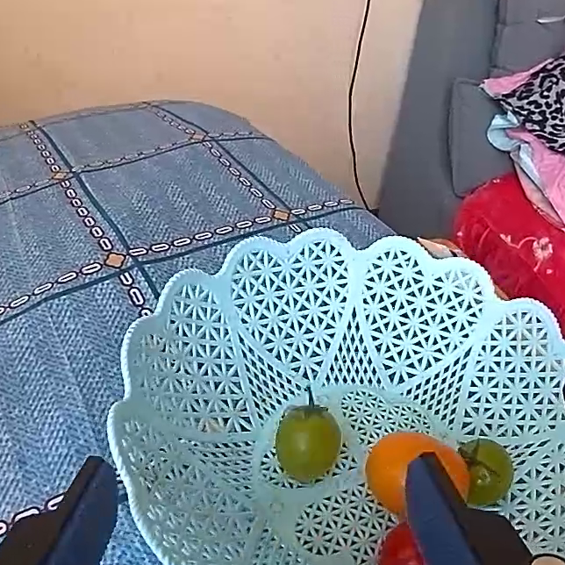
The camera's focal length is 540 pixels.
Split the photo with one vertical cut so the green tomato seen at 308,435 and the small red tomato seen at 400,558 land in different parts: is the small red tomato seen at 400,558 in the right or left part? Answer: right
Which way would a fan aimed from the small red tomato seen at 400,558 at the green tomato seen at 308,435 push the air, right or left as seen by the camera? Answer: left
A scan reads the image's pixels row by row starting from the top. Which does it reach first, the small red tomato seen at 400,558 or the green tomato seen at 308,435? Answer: the green tomato
